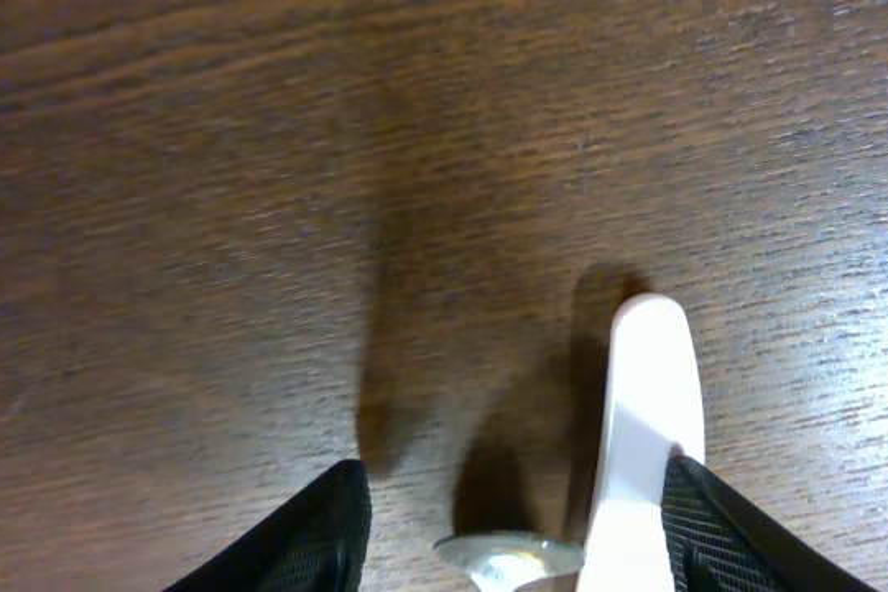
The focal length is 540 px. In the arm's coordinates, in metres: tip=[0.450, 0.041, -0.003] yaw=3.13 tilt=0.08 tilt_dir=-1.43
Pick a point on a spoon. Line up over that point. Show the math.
Spoon: at (508, 559)
Where the gripper would land: (514, 462)
Offset right in the image ≈ -0.001 m
Offset up in the image ≈ -0.020 m
Image right, in the arm's axes = (cos(yaw), sin(yaw)) = (cos(3.13), sin(3.13)) = (-1.000, 0.012)
Image up, in the arm's axes = (-sin(yaw), cos(yaw)) = (-0.012, -1.000)
Move = offset right * image right + offset up * image up = -0.001 * (-1.000, 0.012) + (-0.020) * (-0.012, -1.000) = (0.001, 0.020) m
Target = tip + move = (0.450, 0.041) + (0.001, 0.020) = (0.451, 0.061) m
Length of the move = sqrt(0.001^2 + 0.020^2) = 0.02002 m
Lined up before moving (within 0.02 m)? 0.02002 >= 0.02, so no
